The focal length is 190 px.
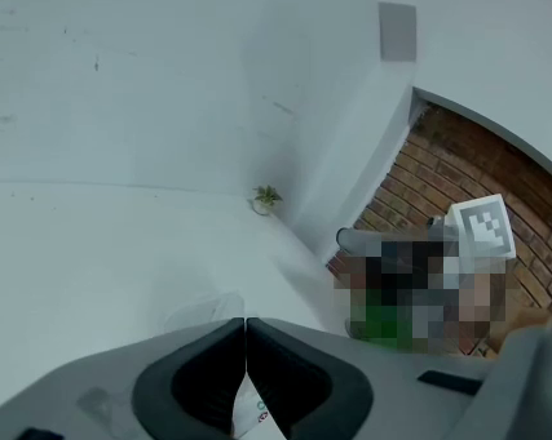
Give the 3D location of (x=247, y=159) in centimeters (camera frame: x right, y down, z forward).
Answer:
(-8.0, -18.0, 55.8)

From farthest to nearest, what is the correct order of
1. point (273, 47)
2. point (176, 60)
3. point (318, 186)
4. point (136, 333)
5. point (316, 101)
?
point (318, 186) > point (316, 101) > point (273, 47) > point (176, 60) > point (136, 333)

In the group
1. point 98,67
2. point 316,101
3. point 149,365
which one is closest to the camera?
point 149,365

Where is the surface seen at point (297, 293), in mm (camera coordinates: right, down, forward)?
(46, 144, 373)

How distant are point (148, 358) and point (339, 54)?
78.8 centimetres

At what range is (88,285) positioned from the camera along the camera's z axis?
171mm

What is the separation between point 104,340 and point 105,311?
1.47 inches

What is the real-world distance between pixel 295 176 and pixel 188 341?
2.340ft

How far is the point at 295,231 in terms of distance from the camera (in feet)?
3.045

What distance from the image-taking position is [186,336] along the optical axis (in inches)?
3.00

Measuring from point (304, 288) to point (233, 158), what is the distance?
385mm

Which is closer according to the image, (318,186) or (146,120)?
(146,120)

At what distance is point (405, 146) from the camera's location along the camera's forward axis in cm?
78.3

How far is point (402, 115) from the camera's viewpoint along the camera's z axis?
2.220 ft

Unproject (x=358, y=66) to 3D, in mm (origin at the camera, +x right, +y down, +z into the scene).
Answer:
(320, -550, 596)

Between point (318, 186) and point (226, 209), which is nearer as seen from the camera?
point (226, 209)

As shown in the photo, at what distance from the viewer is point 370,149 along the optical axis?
0.701 m

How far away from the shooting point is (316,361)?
0.210ft

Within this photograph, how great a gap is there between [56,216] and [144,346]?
351mm

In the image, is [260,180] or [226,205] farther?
[260,180]

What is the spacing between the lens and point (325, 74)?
21.17 inches

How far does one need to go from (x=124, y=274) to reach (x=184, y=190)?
0.311m

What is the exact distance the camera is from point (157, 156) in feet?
1.261
